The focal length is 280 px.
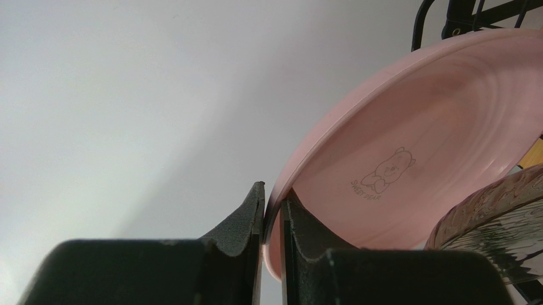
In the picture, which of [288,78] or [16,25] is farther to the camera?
[288,78]

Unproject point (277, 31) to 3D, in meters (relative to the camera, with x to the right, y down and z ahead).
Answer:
(0.002, -0.124, 0.276)

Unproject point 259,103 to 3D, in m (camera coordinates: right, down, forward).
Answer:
(-0.018, -0.061, 0.327)

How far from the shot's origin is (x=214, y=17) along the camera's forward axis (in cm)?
25.4

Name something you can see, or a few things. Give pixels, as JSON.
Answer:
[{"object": "large pink plate", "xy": [421, 140]}]

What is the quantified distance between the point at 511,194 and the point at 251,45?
24.5 centimetres

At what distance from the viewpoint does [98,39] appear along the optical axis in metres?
0.24

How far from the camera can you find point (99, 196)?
0.36m

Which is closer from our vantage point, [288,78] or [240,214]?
[240,214]

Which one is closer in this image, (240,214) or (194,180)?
(240,214)

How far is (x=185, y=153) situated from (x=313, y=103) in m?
0.17

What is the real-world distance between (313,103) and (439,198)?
183 mm

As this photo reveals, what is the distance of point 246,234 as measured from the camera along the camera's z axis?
0.08 metres

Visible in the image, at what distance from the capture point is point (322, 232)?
0.08 meters

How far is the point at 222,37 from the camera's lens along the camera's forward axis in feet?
0.88

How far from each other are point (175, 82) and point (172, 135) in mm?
69

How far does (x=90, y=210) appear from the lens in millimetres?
369

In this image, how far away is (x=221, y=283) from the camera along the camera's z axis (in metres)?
0.03
